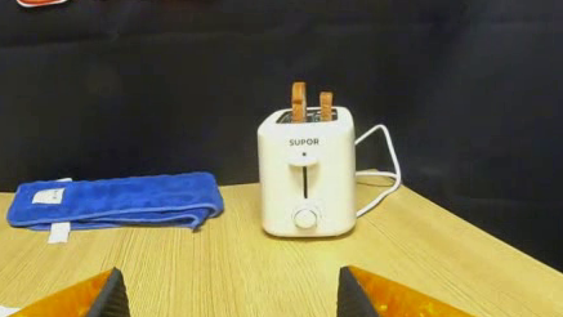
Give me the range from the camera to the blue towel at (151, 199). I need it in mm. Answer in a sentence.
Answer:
The blue towel at (151, 199) has a depth from the camera of 631 mm.
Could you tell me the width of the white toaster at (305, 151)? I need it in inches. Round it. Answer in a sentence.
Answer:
The width across the white toaster at (305, 151) works out to 5 in.
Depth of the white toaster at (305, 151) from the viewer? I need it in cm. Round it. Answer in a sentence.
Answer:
The camera is separated from the white toaster at (305, 151) by 47 cm.
